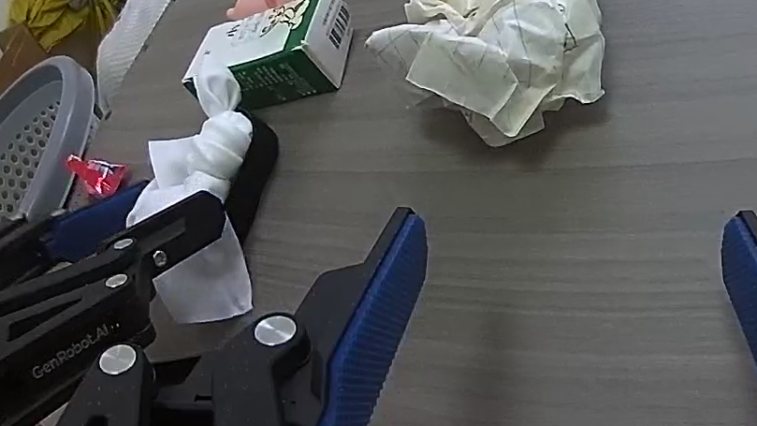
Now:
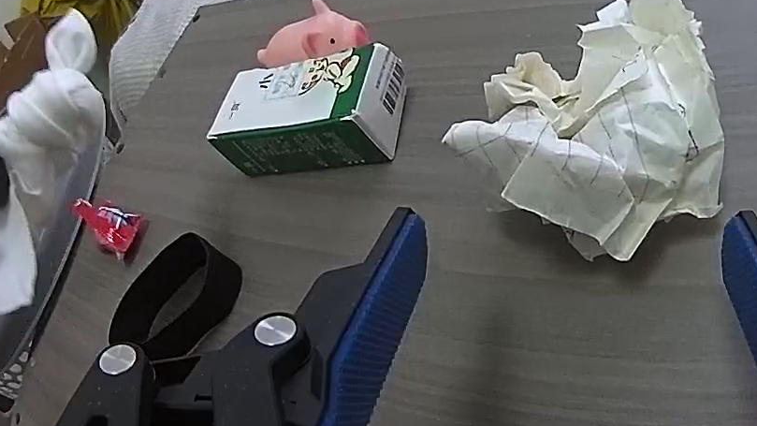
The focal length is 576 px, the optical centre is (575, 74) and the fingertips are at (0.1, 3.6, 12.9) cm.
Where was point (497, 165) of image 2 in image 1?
[404, 56]
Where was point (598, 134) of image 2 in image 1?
[490, 31]
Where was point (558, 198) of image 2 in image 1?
[452, 79]
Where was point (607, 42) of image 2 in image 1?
out of view
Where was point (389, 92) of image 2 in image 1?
[335, 29]
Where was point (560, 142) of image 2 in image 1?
[455, 36]
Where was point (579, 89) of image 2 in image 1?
[480, 1]
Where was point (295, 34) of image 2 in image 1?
out of view
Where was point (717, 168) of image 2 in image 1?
[597, 59]
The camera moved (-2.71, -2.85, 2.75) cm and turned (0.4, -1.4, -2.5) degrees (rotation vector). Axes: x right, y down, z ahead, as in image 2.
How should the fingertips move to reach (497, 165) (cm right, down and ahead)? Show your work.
Match in image 1: (404, 56)
Lens distortion: small
Without the rotation = (404, 56) rotated by (-0.4, 1.4, 2.5) degrees = (420, 53)
Parallax in y = 53 - 165 = -112 px
Pixels from centre = 53 - 74 = -21 px
Depth = (focal length · move down - pixels from centre · move ahead) / parallax = (576 · (-2.85) - (-21) · 2.75) / (-112) = (-1641.6 - (-57.75)) / (-112) = -1583.85 / (-112) = 14.1 cm
Right of the camera = (x - centre x) · depth / focal length = (497 - 575) · 14.1 / 576 = -1.9 cm
Down from the camera = (y - centre y) · depth / focal length = (165 - 74) · 14.1 / 576 = 2.2 cm
Offset = (right, down, depth) - fingertips = (-1.9, 2.2, 14.1) - (0.1, 3.6, 12.9) = (-2.0, -1.4, 1.2) cm
Between the fingers? maybe
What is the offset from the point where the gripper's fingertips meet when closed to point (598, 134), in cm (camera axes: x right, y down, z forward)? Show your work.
Match in image 1: (490, 31)
Lens distortion: small
Without the rotation = (490, 31) rotated by (-0.4, 1.4, 2.5) degrees = (506, 32)
Parallax in y = 32 - 134 = -102 px
Pixels from centre = 32 - 74 = -42 px
Depth = (focal length · move down - pixels from centre · move ahead) / parallax = (576 · (-2.85) - (-42) · 2.75) / (-102) = (-1641.6 - (-115.5)) / (-102) = -1526.1 / (-102) = 15.0 cm
Right of the camera = (x - centre x) · depth / focal length = (598 - 575) · 15.0 / 576 = 0.6 cm
Down from the camera = (y - centre y) · depth / focal length = (134 - 74) · 15.0 / 576 = 1.6 cm
Offset = (right, down, depth) - fingertips = (0.6, 1.6, 15.0) - (0.1, 3.6, 12.9) = (0.5, -2.0, 2.1) cm
Between the fingers? no
